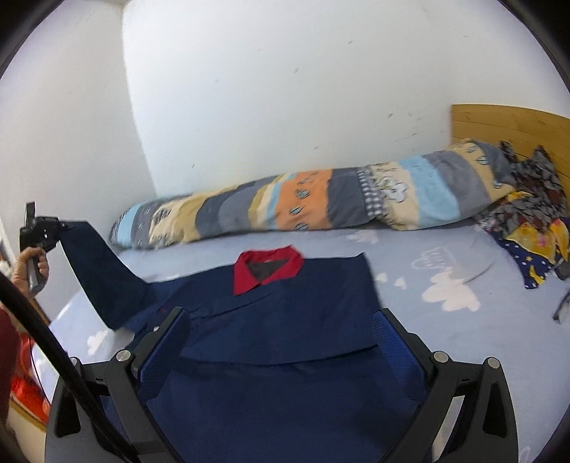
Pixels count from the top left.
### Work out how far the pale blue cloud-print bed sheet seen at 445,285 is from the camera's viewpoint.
35.0 cm

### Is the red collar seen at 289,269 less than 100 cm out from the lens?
Yep

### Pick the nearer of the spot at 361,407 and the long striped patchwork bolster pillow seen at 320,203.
The spot at 361,407

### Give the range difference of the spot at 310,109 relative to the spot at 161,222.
13.2 cm

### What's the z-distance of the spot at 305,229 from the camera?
69.3 cm

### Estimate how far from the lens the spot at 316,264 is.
51.8 cm

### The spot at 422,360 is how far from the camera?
6.1 cm

